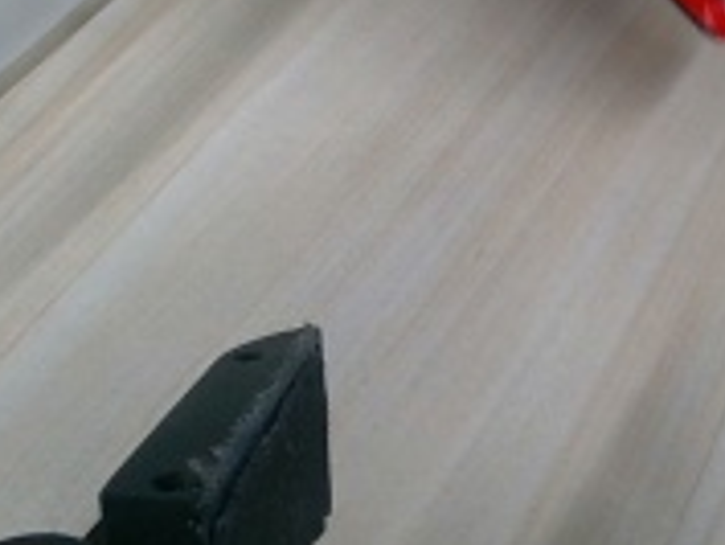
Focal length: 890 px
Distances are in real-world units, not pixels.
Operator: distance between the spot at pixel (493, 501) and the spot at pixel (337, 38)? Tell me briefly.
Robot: About 3.8 in, straight-line.
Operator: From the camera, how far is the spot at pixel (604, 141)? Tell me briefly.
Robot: Roughly 6.7 in from the viewpoint.
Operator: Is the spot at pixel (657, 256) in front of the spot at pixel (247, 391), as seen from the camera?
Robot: nope
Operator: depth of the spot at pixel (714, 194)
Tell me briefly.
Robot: Maybe 6.4 in.
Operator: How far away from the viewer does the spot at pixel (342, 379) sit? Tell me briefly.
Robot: Approximately 5.8 in.
